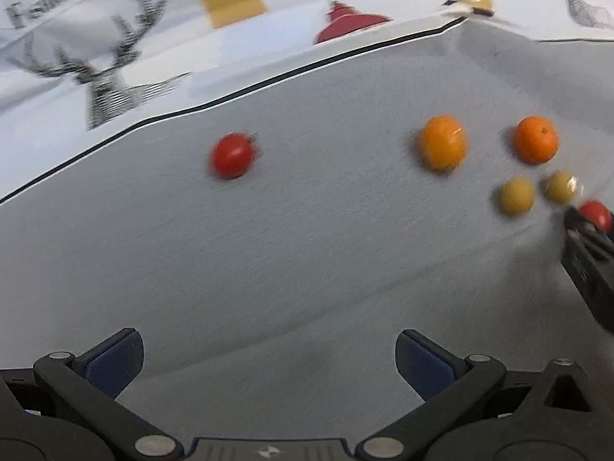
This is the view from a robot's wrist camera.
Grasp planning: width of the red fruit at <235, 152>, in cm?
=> About 2.9 cm.
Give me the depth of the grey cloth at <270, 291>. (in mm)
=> About 238 mm.
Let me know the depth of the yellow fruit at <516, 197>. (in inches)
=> About 9.0 in.
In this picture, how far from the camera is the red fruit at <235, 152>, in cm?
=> About 26.7 cm.
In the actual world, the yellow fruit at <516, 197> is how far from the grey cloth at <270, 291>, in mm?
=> About 181 mm.
